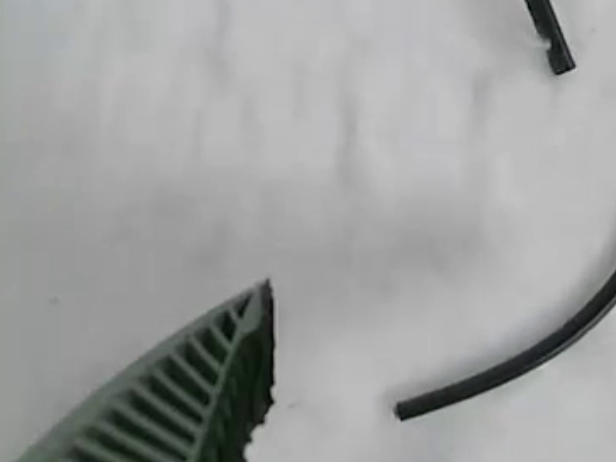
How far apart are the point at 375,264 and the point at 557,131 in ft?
0.160

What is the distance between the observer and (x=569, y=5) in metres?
0.166

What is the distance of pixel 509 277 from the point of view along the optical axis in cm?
16.3

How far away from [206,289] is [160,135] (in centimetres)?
3.6

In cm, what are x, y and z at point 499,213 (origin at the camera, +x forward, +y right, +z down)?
(16.4, 4.1, -0.4)

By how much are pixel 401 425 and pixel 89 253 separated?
0.252 ft

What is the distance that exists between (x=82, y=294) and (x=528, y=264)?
0.317ft

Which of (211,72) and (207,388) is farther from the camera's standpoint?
(211,72)

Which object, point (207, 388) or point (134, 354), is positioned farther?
point (134, 354)

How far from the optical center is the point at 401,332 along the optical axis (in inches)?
6.44

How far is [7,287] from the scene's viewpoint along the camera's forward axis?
0.172 meters

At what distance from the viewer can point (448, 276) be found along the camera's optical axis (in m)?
0.164

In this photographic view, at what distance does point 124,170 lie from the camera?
172mm

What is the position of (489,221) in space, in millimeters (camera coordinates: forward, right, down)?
(164, 39, -2)

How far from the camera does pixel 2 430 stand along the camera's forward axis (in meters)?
0.169

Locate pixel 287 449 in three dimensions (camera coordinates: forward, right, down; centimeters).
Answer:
(16.3, -0.4, 4.5)

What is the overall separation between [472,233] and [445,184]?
0.039ft

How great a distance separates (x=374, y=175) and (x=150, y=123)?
2.05 inches

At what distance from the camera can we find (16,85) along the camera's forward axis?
176mm

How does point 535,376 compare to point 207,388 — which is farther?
point 535,376

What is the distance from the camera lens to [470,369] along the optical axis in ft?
0.531
